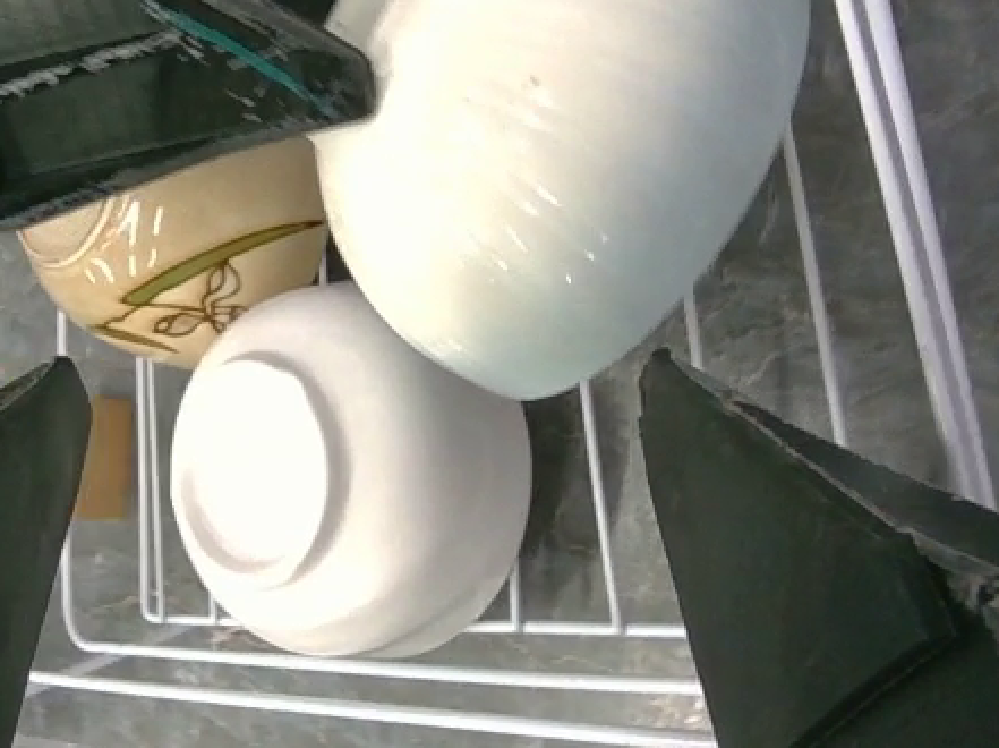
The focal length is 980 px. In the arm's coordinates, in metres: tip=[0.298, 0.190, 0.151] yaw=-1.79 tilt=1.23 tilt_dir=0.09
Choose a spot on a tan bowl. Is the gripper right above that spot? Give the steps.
Tan bowl: pixel (198, 243)
Going straight down, the gripper lands at: (508, 400)
Error right in the image ~ -0.125 m
Error up in the image ~ 0.057 m
Image right, in the arm's axes = (cos(yaw), sin(yaw)) = (cos(-1.79), sin(-1.79)) = (-0.217, -0.976)
Image up, in the arm's axes = (-sin(yaw), cos(yaw)) = (0.976, -0.217)
Move = error right * image right + error up * image up = -0.125 * (-0.217, -0.976) + 0.057 * (0.976, -0.217) = (0.083, 0.110) m
Target = tip + move = (0.298, 0.190) + (0.083, 0.110) = (0.381, 0.300) m
Length of the move = sqrt(0.083**2 + 0.110**2) = 0.138 m
Lined up (within 0.02 m)? 0.138 >= 0.02, so no
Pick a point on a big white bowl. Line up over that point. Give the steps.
Big white bowl: pixel (571, 5)
Going straight down, the gripper lands at: (508, 400)
Error right in the image ~ 0.027 m
Error up in the image ~ 0.063 m
Image right, in the arm's axes = (cos(yaw), sin(yaw)) = (cos(-1.79), sin(-1.79)) = (-0.217, -0.976)
Image up, in the arm's axes = (-sin(yaw), cos(yaw)) = (0.976, -0.217)
Move = error right * image right + error up * image up = 0.027 * (-0.217, -0.976) + 0.063 * (0.976, -0.217) = (0.056, -0.040) m
Target = tip + move = (0.298, 0.190) + (0.056, -0.040) = (0.354, 0.150) m
Length of the move = sqrt(0.056**2 + (-0.040)**2) = 0.069 m
Lined up to begin with (within 0.02 m)? 0.069 >= 0.02, so no
